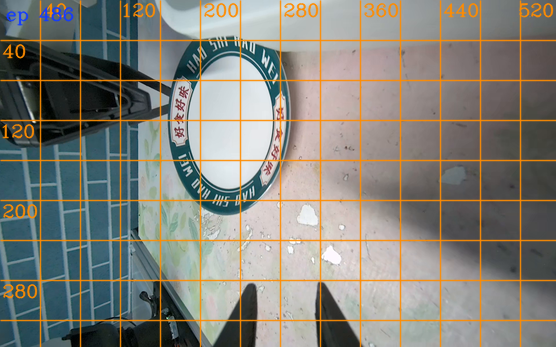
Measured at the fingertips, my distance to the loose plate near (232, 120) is 7 inches.
